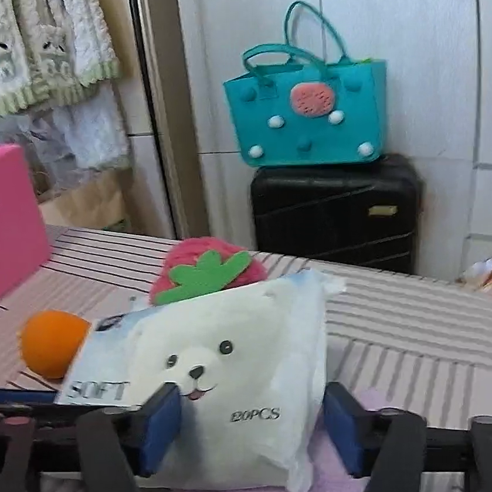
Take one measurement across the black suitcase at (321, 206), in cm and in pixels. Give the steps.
Physical size ≈ 33.7 cm
Endpoints: (251, 201), (418, 215)
Size in the image = √((418 − 251)² + (215 − 201)²) = 168 px
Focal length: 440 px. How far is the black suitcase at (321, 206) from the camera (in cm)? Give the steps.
Distance = focal length × physical size / size in the image = 440 × 33.7 / 168 = 88.3 cm
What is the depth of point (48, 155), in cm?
138.6
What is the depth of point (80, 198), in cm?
115.2
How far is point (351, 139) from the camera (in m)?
0.797
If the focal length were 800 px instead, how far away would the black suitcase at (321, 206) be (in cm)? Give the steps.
Distance = focal length × physical size / size in the image = 800 × 33.7 / 168 = 160.5 cm
